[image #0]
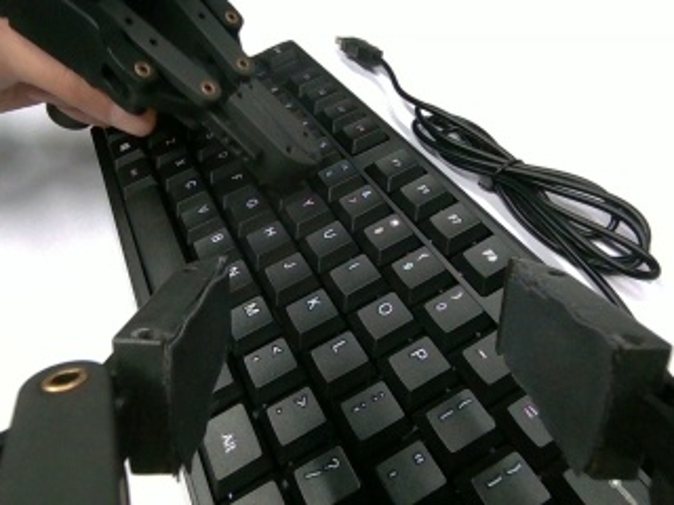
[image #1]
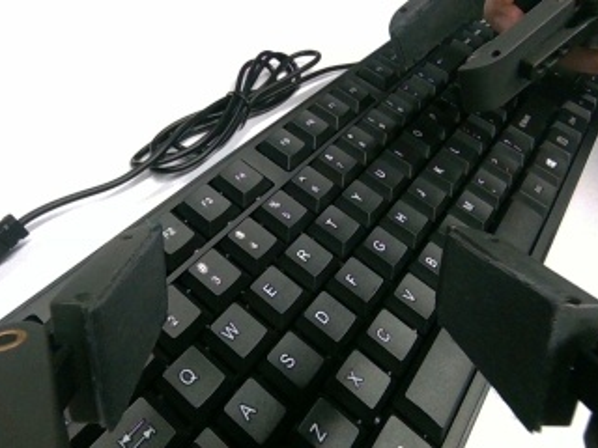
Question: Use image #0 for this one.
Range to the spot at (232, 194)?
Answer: 193 mm

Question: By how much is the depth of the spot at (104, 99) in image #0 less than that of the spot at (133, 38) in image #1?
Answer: 63 mm

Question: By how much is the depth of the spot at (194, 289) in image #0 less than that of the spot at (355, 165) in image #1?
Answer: 105 mm

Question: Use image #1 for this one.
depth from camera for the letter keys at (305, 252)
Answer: 147 mm

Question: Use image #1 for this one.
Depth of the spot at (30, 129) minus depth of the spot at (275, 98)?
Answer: -42 mm

